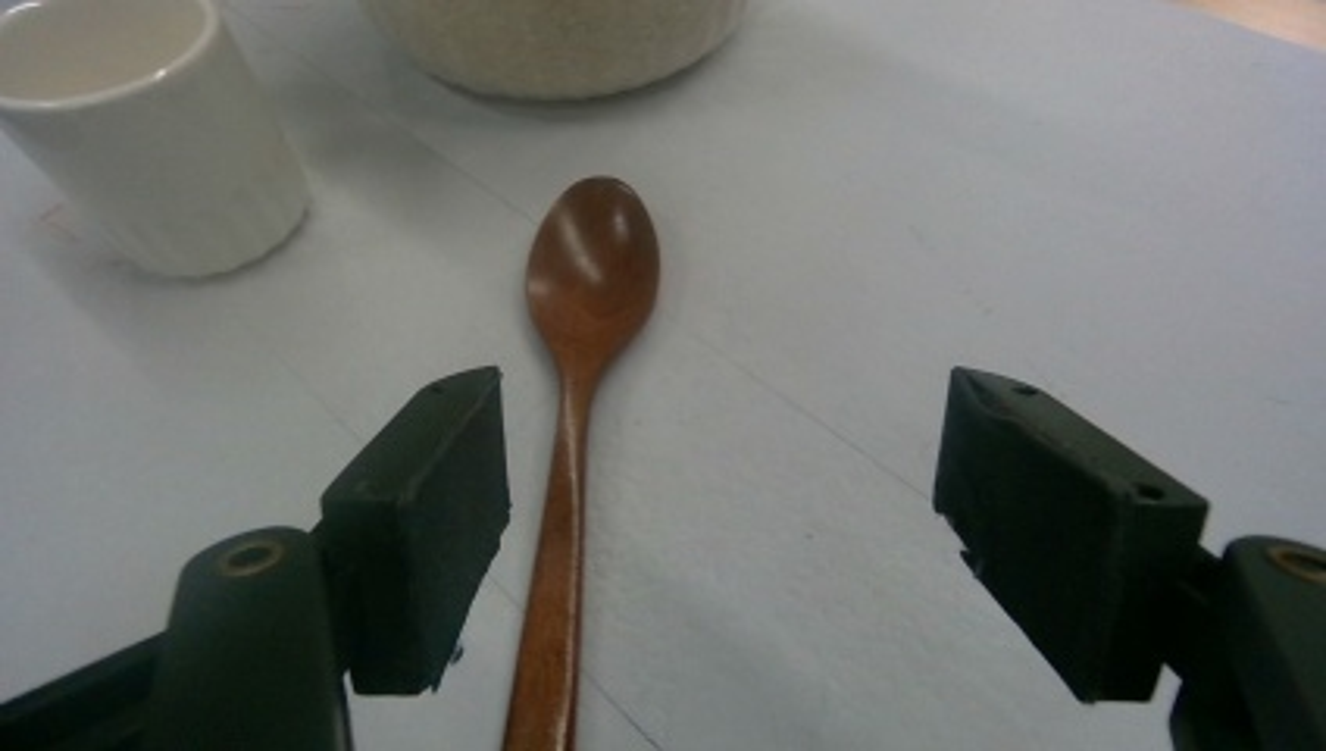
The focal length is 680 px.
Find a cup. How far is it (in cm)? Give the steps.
Location: (136, 114)
Edges: (50, 178), (248, 71)
Span in pixels = √((248 - 50)² + (178 - 71)²) = 225 px
Actual span ≈ 5.9 cm
Distance from the camera = focal length · actual span / span in pixels = 680 · 5.9 / 225 = 17.8 cm
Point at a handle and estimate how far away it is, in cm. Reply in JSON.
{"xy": [539, 711], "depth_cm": 15.5}
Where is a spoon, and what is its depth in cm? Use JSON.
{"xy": [592, 273], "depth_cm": 20.9}
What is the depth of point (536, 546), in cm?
17.8
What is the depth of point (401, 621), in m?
0.070
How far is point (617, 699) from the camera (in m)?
0.159
